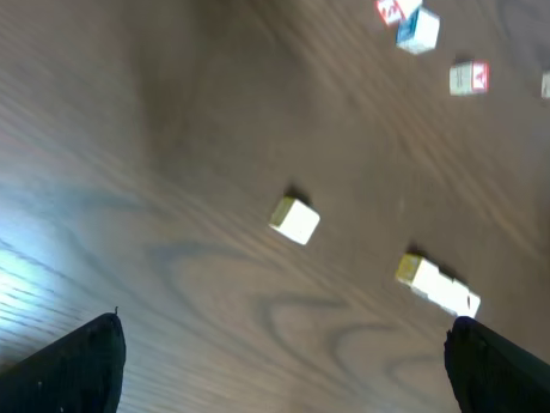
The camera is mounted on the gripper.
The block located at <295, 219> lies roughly 254 mm from the fingertips.
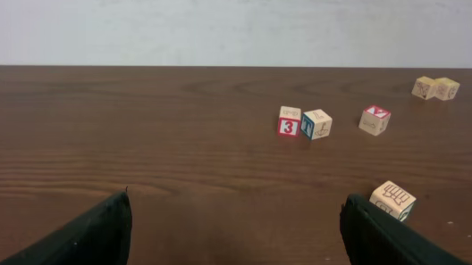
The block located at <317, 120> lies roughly 321 mm from the fingertips.
